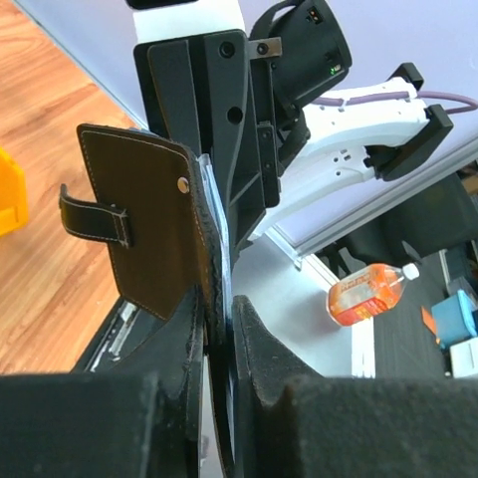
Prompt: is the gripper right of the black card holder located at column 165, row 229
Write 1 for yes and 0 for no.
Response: 1

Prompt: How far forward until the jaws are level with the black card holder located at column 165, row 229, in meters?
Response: approximately 0.032 m

